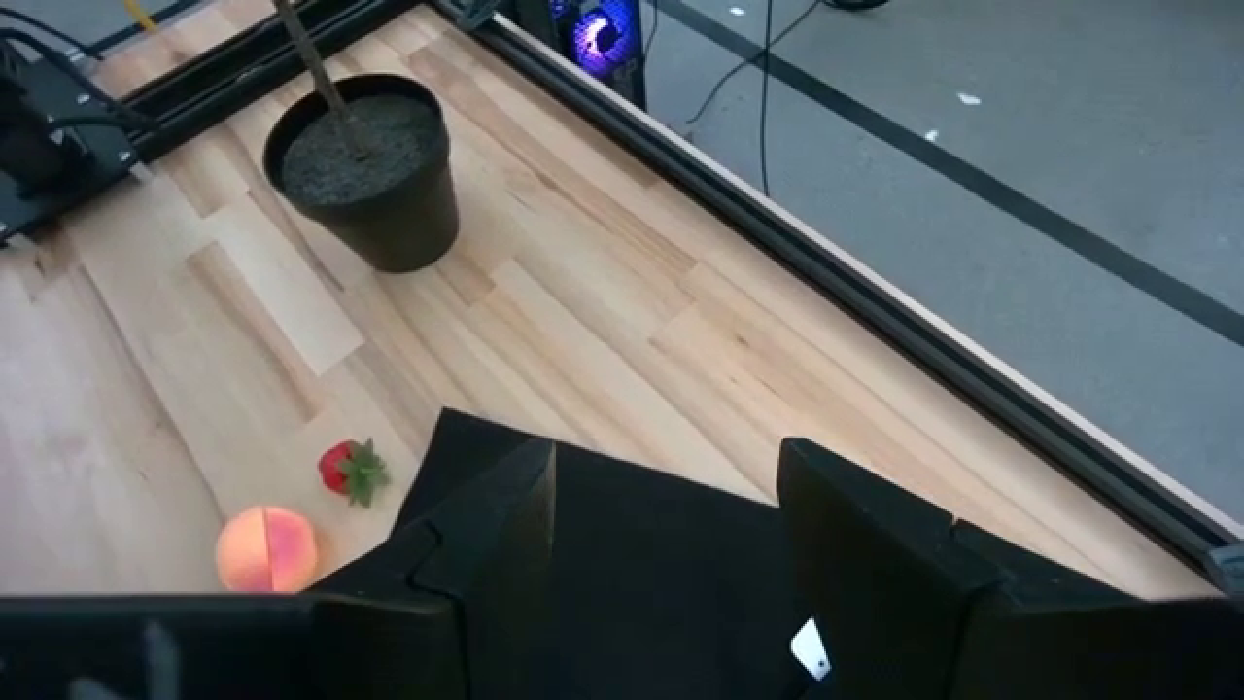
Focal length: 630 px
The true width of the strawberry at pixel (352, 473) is 4 cm.
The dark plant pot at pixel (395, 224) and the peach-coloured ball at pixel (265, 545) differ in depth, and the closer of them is the peach-coloured ball.
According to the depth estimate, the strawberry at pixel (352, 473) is 38 cm from the camera.
